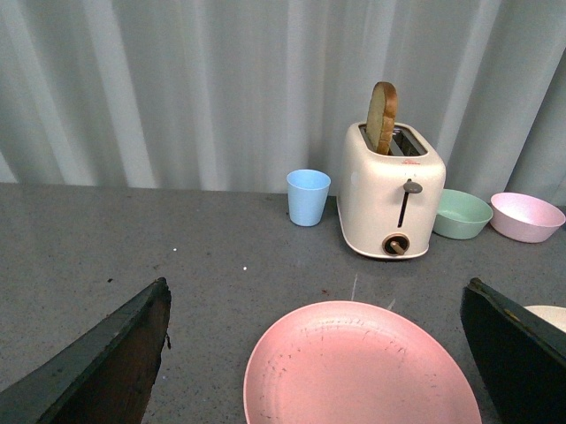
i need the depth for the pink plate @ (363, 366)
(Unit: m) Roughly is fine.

0.40 m

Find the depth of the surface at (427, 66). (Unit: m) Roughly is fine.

0.63 m

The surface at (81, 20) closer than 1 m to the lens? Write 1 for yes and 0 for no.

1

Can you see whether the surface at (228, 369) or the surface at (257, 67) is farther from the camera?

the surface at (257, 67)

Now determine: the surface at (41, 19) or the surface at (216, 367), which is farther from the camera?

the surface at (41, 19)

